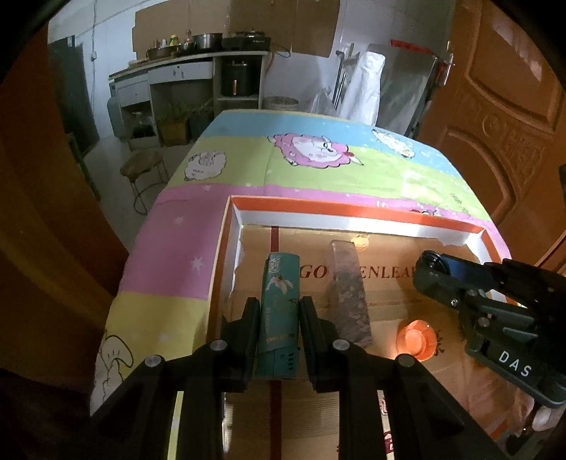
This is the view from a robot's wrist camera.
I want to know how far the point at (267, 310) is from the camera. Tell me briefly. Around 5 inches.
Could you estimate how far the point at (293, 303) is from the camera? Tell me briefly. Looks like 5 inches.
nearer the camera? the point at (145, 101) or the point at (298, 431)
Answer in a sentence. The point at (298, 431) is closest.
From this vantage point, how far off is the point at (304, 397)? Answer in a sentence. Its depth is about 4 inches.
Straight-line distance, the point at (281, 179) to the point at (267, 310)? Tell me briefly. Around 6 inches.
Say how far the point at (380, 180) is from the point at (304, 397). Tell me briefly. Best guess: 10 inches.
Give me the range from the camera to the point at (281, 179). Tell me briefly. Looks like 9 inches.
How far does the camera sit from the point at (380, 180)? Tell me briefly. Maybe 10 inches.
